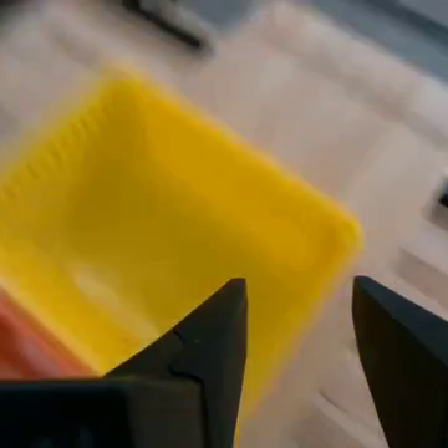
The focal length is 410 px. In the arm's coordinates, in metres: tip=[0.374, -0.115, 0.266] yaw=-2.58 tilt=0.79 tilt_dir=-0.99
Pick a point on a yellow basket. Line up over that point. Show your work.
Yellow basket: pixel (138, 210)
Going straight down, the gripper lands at: (297, 339)
Offset right in the picture ~ -0.095 m
Offset up in the picture ~ 0.084 m
Picture right, in the arm's axes = (cos(yaw), sin(yaw)) = (cos(-2.58), sin(-2.58)) = (-0.846, -0.533)
Picture up, in the arm's axes = (-sin(yaw), cos(yaw)) = (0.533, -0.846)
Move = offset right * picture right + offset up * picture up = -0.095 * (-0.846, -0.533) + 0.084 * (0.533, -0.846) = (0.125, -0.020) m
Goal = tip + move = (0.374, -0.115) + (0.125, -0.020) = (0.499, -0.135) m
Length of the move = sqrt(0.125**2 + (-0.020)**2) = 0.127 m
Lined up already (within 0.02 m)? 0.127 >= 0.02, so no
